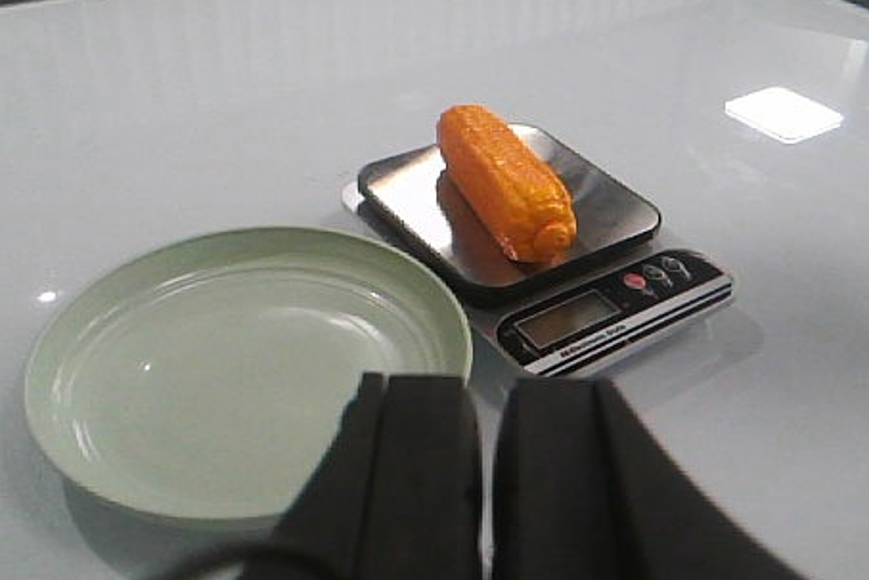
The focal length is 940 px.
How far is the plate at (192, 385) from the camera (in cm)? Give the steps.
Physical size ≈ 19.2 cm
Opposite edges: (75, 481), (391, 247)
Size in pixels = √((391 − 75)² + (481 − 247)²) = 393 px
Distance = focal length × physical size ÷ size in pixels = 940 × 19.2 ÷ 393 = 45.9 cm
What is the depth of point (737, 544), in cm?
7.7
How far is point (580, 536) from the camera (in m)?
0.086
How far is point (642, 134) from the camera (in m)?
0.700
